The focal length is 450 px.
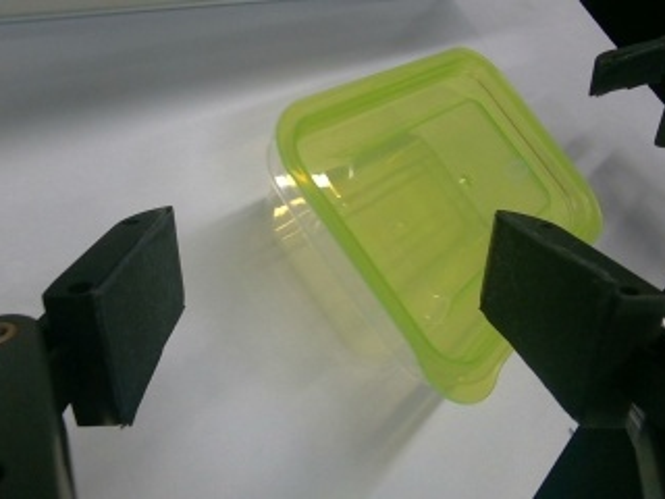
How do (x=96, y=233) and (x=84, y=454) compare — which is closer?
(x=84, y=454)

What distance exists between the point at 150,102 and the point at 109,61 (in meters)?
0.024

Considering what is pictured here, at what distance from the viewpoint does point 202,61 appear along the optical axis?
0.202m

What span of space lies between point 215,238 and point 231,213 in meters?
0.014

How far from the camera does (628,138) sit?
41.1 cm

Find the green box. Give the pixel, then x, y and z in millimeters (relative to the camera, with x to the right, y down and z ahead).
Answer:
[429,196], at (50, -28, 240)

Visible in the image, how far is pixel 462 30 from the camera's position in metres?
0.338

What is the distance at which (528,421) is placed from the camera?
0.214m

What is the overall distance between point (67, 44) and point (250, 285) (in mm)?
120

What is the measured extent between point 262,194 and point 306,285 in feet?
0.141

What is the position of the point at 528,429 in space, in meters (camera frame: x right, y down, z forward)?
(0.090, 0.082, 0.212)

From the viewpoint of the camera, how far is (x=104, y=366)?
0.072 m

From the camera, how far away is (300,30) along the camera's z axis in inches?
9.66

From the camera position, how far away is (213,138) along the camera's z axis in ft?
0.616

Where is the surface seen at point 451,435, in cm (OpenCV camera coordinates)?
(4.9, 7.7, 18.9)

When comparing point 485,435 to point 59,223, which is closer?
point 59,223

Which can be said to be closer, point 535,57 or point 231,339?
point 231,339

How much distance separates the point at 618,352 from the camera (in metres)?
0.078
